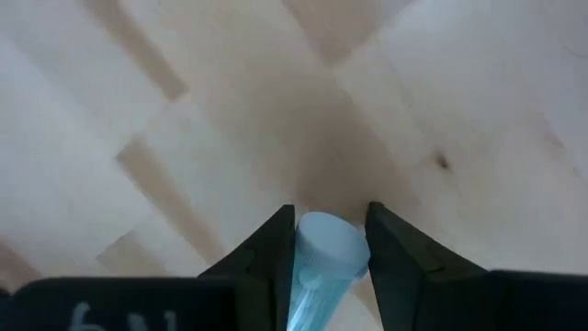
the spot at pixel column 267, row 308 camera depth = 2.6 inches
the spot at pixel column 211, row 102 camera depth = 4.1 inches
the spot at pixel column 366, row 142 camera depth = 4.0 inches
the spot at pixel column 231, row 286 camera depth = 1.6 inches
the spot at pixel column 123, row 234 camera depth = 5.0 inches
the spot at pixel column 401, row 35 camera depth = 3.6 inches
